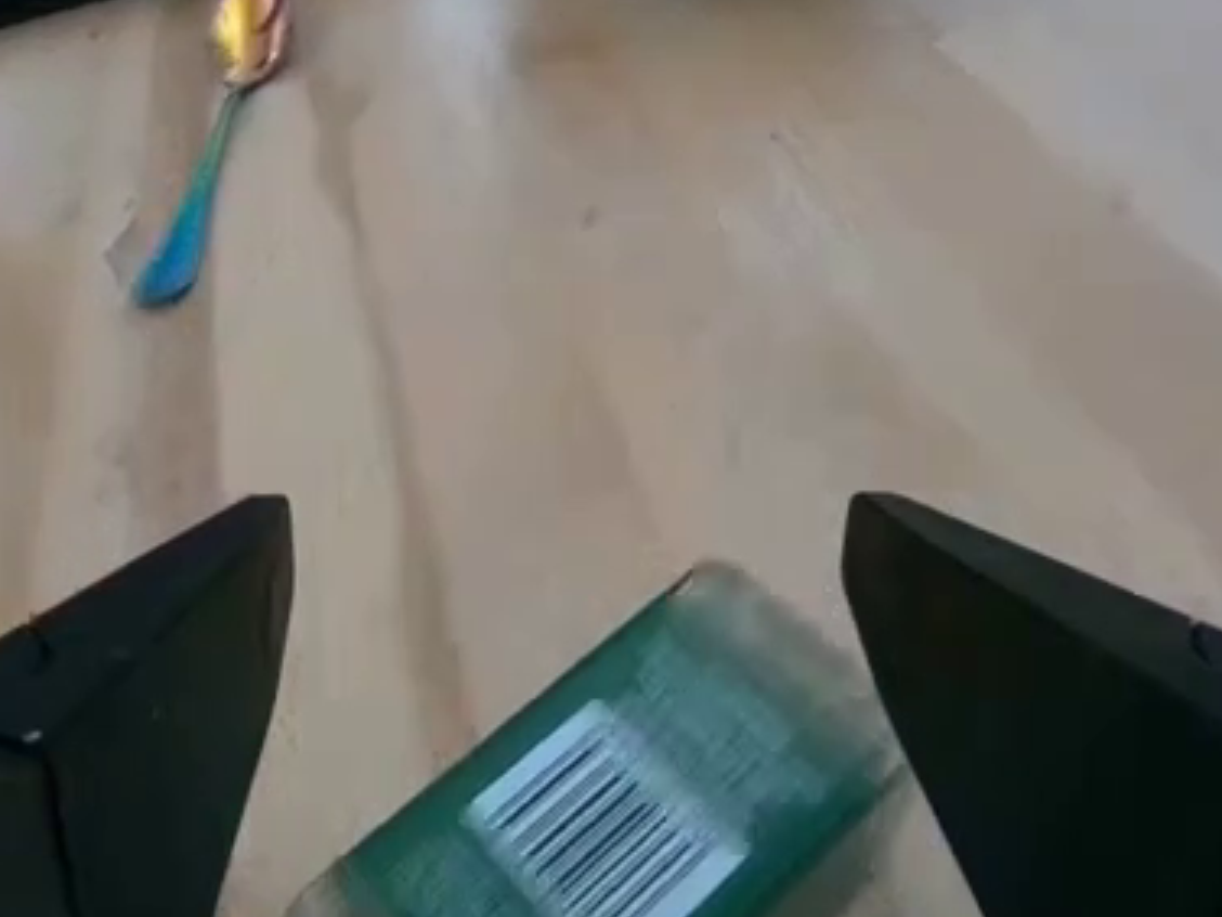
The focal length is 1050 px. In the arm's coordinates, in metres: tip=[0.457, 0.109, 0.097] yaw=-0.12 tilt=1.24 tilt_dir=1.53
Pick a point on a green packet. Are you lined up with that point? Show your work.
Green packet: pixel (638, 772)
Spot straight below the gripper: (625, 768)
Gap right in the image: about 0.002 m
Gap up in the image: about -0.001 m
Image right, in the arm's axes = (cos(yaw), sin(yaw)) = (cos(-0.12), sin(-0.12)) = (0.993, -0.120)
Image up, in the arm's axes = (-sin(yaw), cos(yaw)) = (0.120, 0.993)
Move = gap right * image right + gap up * image up = 0.002 * (0.993, -0.120) + (-0.001) * (0.120, 0.993) = (0.002, -0.001) m
Target = tip + move = (0.457, 0.109) + (0.002, -0.001) = (0.459, 0.108) m
Distance to move = sqrt(0.002^2 + (-0.001)^2) = 0.002 m
Lined up (within 0.02 m)? 0.002 < 0.02, so yes
